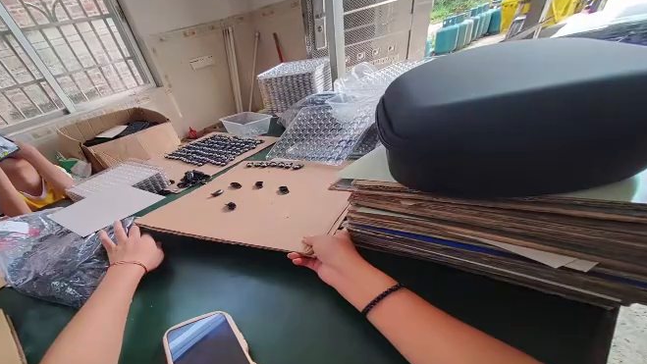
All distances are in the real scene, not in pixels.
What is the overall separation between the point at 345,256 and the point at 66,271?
376 mm

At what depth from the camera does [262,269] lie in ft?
1.338

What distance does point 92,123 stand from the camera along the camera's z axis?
170.2 cm

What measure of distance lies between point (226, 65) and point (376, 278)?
2900 millimetres

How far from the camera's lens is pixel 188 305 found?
0.339m

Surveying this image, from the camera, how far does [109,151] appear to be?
148.1 centimetres

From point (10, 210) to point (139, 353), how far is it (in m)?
0.609

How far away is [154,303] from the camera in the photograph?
1.107 ft

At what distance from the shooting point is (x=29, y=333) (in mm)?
271

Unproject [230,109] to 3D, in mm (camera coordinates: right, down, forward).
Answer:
(-830, -870, 2873)

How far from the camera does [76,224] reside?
43.0 centimetres

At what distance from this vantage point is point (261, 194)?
0.565 metres

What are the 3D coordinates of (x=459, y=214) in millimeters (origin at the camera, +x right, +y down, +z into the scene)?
(129, 47, 357)

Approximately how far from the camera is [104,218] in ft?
1.471

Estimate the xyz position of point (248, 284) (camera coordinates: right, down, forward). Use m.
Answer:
(-0.093, 0.179, 0.379)

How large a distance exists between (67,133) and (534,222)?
86.58 inches
